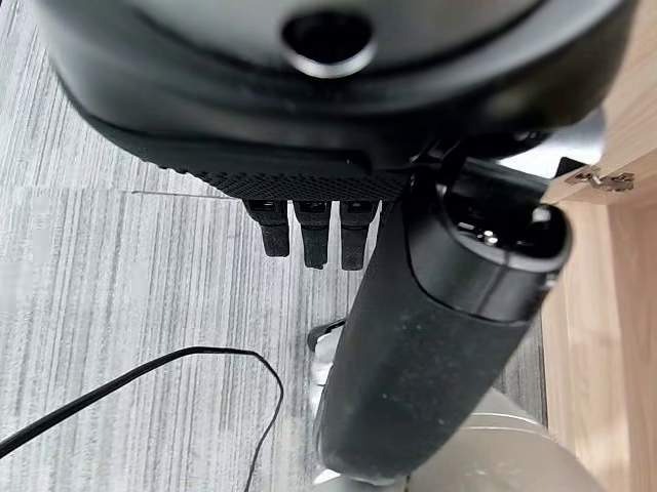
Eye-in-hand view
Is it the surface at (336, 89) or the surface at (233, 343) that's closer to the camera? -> The surface at (336, 89).
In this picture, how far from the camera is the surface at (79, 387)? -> Around 546 mm.
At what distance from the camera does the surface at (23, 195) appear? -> Around 594 mm.
